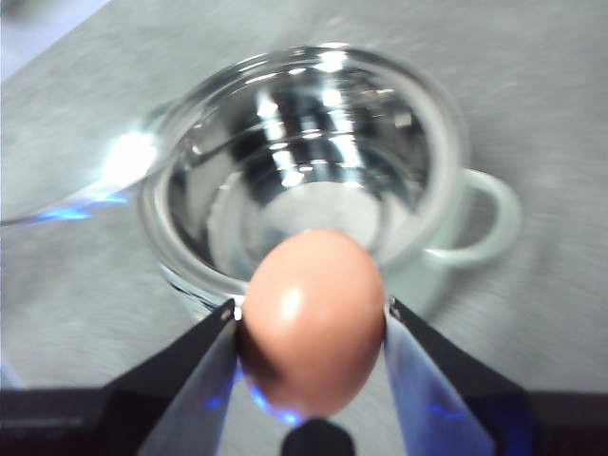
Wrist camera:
What is the depth value of the egg near (312, 318)?
Maybe 4.2 inches.
What is the depth value of the point at (579, 293)?
Maybe 14.3 inches.
What is the depth value of the point at (33, 85)?
Maybe 26.4 inches.
What is the depth value of the point at (522, 324)?
Maybe 14.0 inches.
What is the depth value of the point at (104, 246)?
Maybe 18.7 inches.
What is the depth value of the point at (96, 285)?
Maybe 17.6 inches.
Find the distance between the egg near (312, 318) and the point at (79, 348).
~15.2 inches
Depth estimate for the point at (560, 157), please.
It's about 17.2 inches away.
